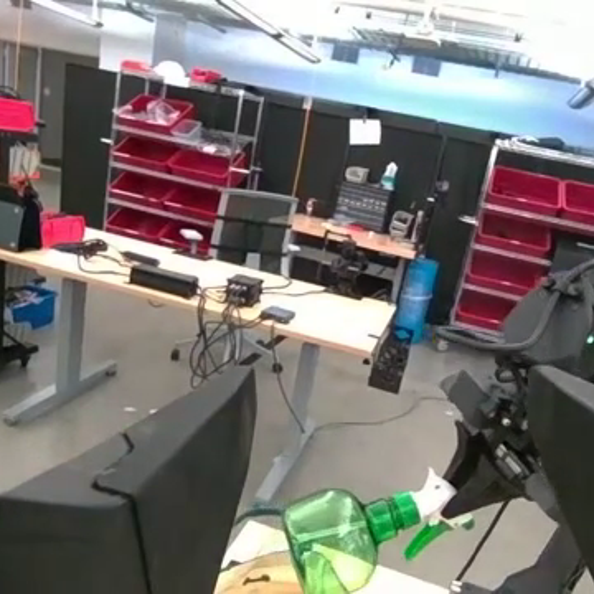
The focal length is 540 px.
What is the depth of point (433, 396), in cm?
356.0
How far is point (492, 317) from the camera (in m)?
4.488
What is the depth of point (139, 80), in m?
5.044
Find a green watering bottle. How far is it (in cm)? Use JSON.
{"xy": [337, 528], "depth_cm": 45.2}
